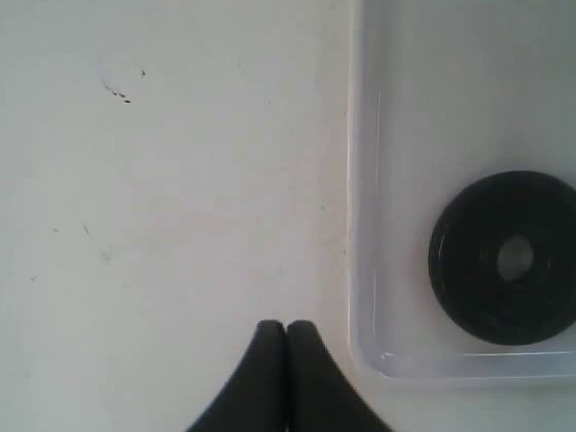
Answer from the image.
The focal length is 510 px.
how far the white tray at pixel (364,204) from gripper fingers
16.5 cm

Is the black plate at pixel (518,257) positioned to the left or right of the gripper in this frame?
right

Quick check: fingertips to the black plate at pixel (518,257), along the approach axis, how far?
14.4 cm

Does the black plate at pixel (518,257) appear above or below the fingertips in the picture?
above

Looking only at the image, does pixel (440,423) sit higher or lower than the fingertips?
lower

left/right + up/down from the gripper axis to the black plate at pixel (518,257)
12.3 cm right, 3.9 cm down

